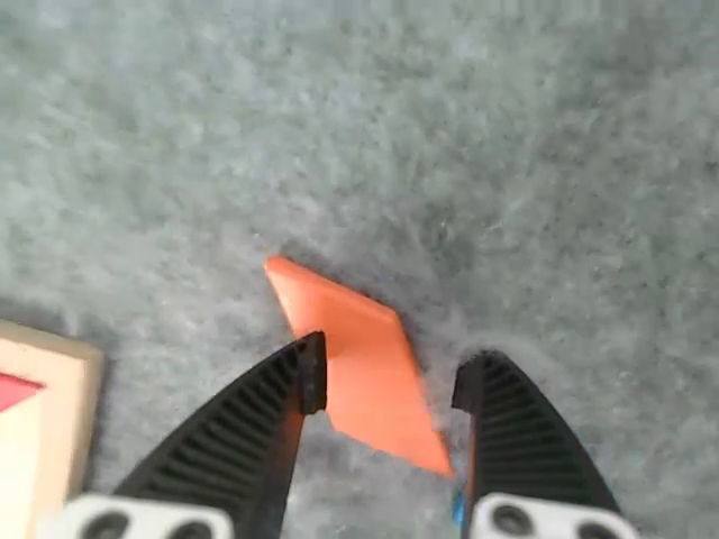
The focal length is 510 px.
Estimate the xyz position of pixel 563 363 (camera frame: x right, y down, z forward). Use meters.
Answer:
(0.053, 0.026, 0.139)

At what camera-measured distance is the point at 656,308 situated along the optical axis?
13.5 centimetres

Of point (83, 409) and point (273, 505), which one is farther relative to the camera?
point (83, 409)

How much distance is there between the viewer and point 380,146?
12.9cm

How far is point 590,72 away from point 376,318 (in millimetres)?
81

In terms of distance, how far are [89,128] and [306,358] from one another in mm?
81

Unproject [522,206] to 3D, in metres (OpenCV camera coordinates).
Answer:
(0.040, -0.017, 0.131)

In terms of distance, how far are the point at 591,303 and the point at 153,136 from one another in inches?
4.81

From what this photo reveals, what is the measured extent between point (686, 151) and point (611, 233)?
27 millimetres

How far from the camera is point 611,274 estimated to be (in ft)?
0.439

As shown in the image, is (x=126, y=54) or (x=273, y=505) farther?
(x=126, y=54)

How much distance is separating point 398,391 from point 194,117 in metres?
0.089

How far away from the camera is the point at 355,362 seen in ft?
0.447

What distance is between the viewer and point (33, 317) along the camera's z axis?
14.0 cm

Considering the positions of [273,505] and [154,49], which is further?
[154,49]

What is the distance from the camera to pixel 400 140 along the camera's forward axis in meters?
0.129

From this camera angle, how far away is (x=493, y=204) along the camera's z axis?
13.1cm

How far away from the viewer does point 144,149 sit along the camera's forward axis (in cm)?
13.0

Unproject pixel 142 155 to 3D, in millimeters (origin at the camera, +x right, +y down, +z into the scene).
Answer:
(-58, -29, 130)

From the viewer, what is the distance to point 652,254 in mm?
133

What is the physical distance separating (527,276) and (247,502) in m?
0.089
